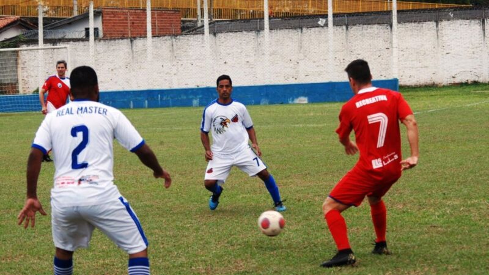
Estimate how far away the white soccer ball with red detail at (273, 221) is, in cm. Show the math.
Endpoints: (257, 223), (285, 223)
Actual size ≈ 26.3 cm
Size in pixels = 285 - 257 = 28 px
Focal length ≈ 1540 px
Depth = focal length * actual size / size in pixels = 1540 * 26.3 / 28 = 1446.5 cm
